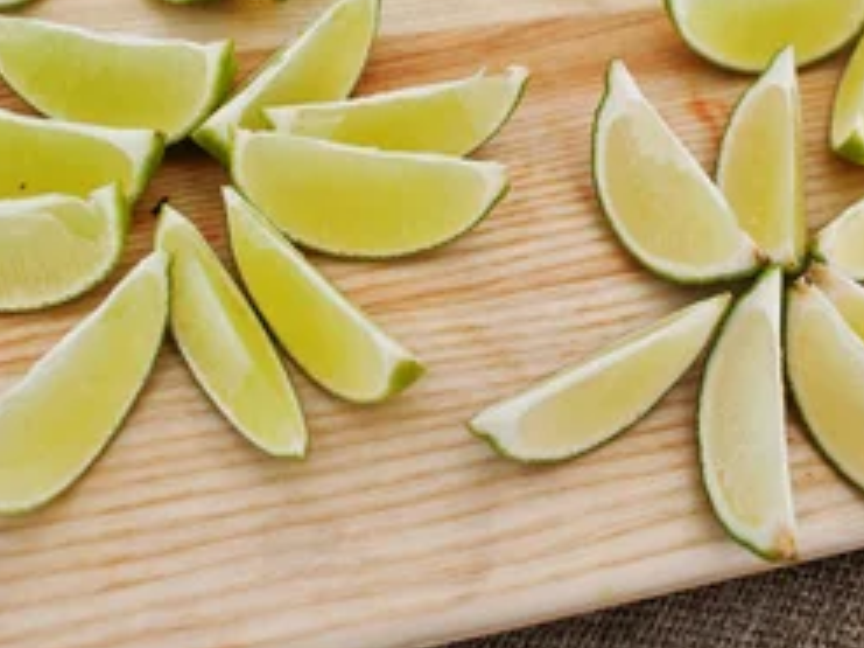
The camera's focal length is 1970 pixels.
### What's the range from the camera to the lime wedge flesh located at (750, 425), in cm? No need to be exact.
approximately 36 centimeters

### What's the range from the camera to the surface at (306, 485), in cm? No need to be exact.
approximately 35 centimeters

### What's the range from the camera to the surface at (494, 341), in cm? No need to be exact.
approximately 37 centimeters

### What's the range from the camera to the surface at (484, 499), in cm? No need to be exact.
approximately 35 centimeters

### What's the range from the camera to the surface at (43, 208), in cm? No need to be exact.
approximately 36 centimeters

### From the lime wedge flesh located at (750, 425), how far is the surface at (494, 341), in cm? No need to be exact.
approximately 5 centimeters

